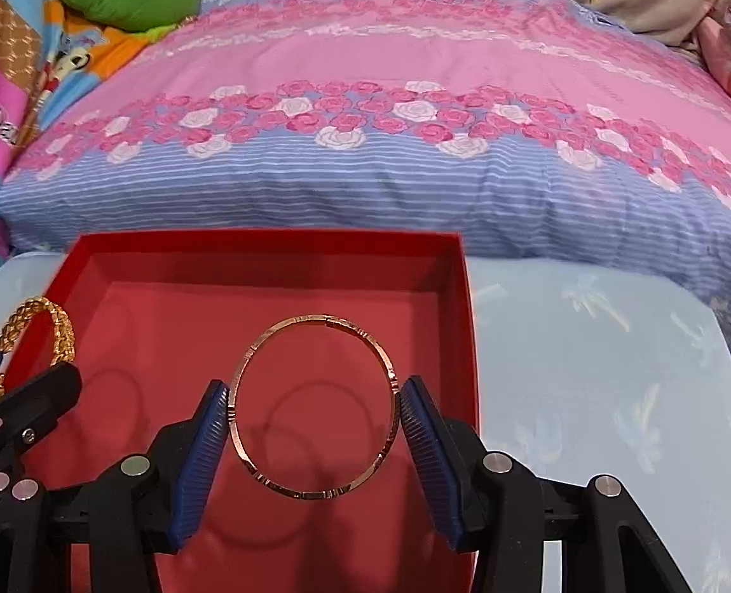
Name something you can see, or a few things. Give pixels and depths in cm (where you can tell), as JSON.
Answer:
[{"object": "gold bangle", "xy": [60, 326]}, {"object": "light blue palm-print cloth", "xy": [601, 348], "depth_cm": 20.4}, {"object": "thin rose-gold bangle", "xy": [381, 357]}]

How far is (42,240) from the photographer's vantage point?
31.3 centimetres

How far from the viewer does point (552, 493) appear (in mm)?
72

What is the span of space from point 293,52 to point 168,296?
1.136ft

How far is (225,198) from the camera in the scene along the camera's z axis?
269mm

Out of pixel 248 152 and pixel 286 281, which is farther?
pixel 248 152

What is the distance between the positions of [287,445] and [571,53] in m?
0.61

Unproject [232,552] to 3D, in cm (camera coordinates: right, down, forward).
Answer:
(-5.6, 11.7, 14.5)

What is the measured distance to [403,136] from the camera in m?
0.28

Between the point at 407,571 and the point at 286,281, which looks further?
the point at 286,281

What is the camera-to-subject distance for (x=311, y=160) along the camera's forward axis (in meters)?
0.26

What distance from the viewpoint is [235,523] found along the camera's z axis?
15.3cm

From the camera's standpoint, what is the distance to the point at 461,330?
174 mm

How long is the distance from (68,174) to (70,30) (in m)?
0.47

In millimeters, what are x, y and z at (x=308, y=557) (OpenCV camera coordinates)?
(-21, 116, 145)

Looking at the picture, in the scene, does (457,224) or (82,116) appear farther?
(82,116)

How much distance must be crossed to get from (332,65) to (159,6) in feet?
1.55

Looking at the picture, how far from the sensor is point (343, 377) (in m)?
0.20
